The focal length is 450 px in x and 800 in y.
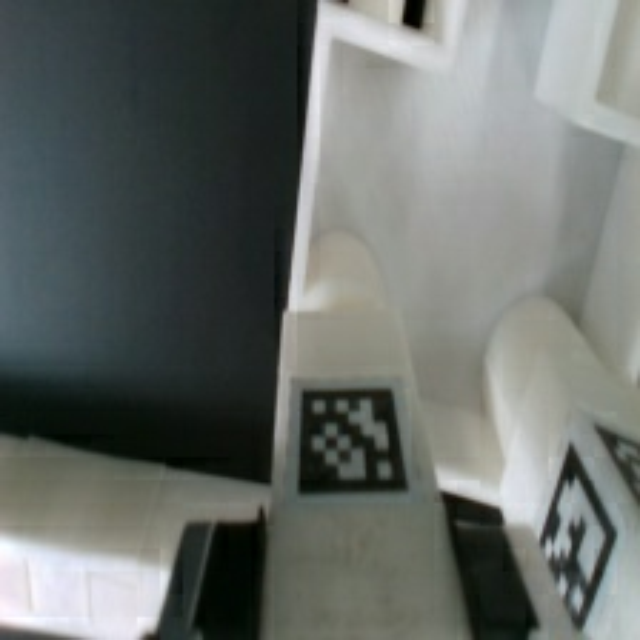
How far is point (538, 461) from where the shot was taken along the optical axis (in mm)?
128

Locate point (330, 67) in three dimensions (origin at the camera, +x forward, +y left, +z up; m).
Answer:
(0.137, -0.002, 0.042)

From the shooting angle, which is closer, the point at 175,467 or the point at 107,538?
the point at 107,538

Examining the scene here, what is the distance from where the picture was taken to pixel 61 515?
14.6cm

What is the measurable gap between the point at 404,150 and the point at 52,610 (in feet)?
0.454

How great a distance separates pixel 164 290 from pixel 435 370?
3.74 inches

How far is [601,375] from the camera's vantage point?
0.430 feet

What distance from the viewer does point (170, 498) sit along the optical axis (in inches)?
6.22

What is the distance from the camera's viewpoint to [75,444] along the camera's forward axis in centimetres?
16.6

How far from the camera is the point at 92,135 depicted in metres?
0.143

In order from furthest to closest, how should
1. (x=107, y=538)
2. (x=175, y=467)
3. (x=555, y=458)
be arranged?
(x=175, y=467), (x=107, y=538), (x=555, y=458)

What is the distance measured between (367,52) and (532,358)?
0.241 ft

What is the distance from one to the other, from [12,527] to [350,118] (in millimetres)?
127

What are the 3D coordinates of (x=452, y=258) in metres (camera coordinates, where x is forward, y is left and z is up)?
(0.150, -0.043, 0.010)

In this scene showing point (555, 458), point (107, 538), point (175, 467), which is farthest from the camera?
point (175, 467)

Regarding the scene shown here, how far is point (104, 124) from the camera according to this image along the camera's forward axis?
14.2 centimetres

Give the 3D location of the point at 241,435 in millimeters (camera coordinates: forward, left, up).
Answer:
(166, 31, -25)

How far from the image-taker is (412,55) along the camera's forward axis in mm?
115

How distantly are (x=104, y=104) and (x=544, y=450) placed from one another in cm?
14.3

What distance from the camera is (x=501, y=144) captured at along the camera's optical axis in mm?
142

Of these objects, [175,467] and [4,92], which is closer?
[4,92]

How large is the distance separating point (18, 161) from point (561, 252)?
17.7cm

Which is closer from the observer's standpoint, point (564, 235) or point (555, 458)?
point (555, 458)
